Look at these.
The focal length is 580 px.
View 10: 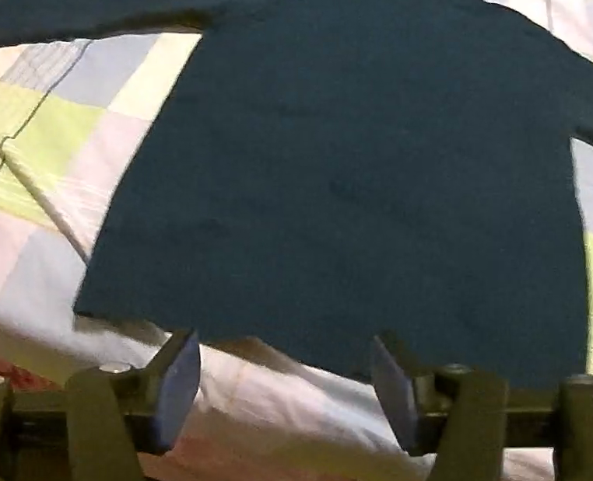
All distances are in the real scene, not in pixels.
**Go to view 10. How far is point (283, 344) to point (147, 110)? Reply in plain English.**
About 292 mm, straight-line.

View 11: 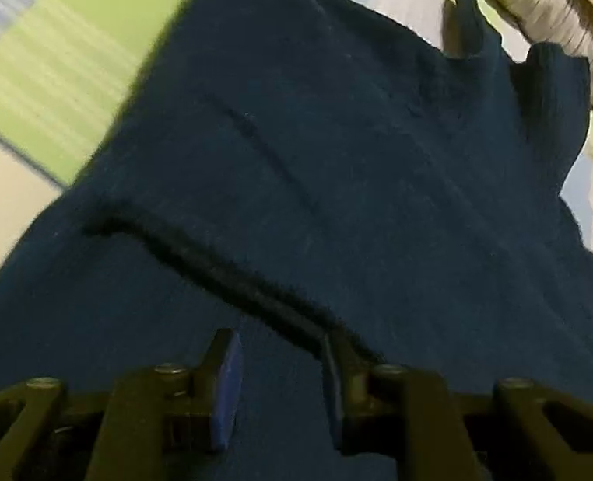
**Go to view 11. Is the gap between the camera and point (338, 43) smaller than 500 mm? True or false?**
true

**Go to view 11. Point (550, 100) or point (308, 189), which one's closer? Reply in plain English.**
Point (308, 189) is closest.

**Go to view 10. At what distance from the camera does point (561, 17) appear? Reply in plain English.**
769 mm.

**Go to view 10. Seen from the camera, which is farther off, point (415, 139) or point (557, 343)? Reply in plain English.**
Point (415, 139) lies farther out.

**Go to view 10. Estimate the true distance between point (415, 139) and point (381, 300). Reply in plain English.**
193 mm or so.

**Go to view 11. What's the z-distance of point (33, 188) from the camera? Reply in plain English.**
The camera is 202 mm from point (33, 188).

